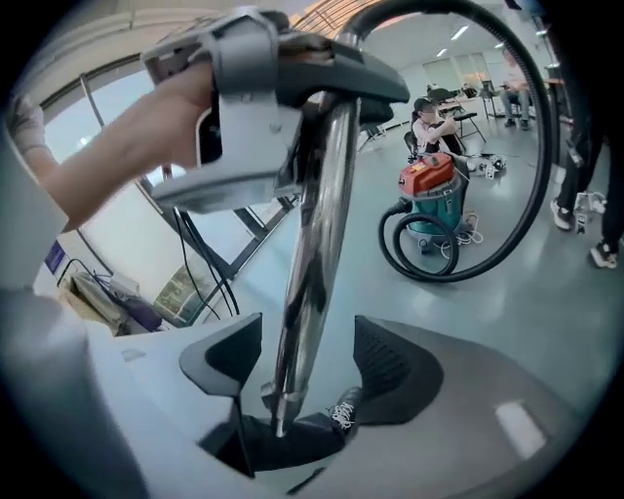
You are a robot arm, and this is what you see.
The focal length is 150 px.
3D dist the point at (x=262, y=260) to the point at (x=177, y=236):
3.6 feet.
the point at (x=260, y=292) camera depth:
4.3 feet.
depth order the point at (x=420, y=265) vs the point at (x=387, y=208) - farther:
The point at (x=387, y=208).
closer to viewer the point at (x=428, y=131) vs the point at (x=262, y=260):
The point at (x=428, y=131).
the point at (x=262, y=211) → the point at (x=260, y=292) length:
4.7 feet.
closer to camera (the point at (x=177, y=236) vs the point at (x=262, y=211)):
The point at (x=177, y=236).
